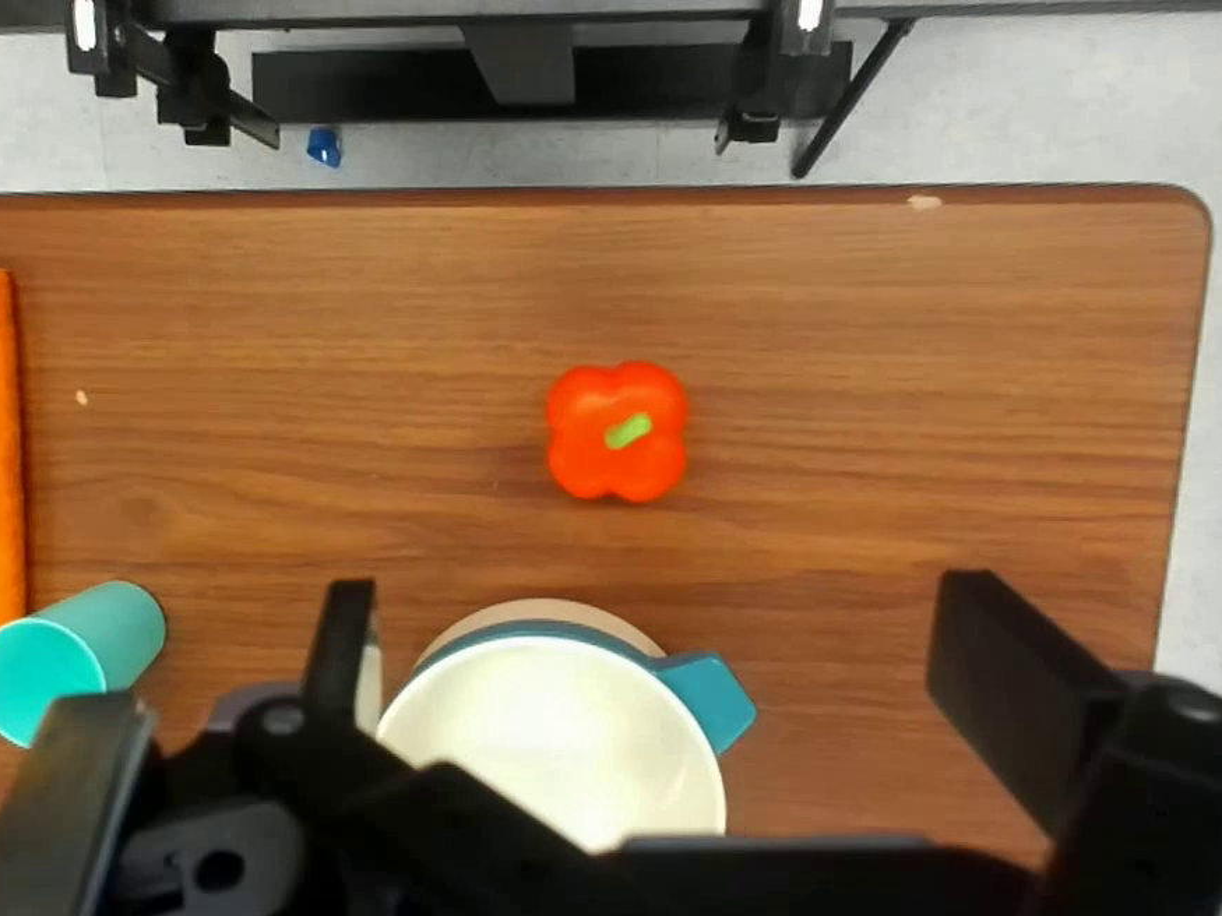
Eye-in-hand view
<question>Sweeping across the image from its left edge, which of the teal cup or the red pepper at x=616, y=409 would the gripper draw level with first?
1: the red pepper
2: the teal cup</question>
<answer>2: the teal cup</answer>
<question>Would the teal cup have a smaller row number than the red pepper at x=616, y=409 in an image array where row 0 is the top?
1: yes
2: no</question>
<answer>2: no</answer>
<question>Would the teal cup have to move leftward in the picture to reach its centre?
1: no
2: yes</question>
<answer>1: no</answer>
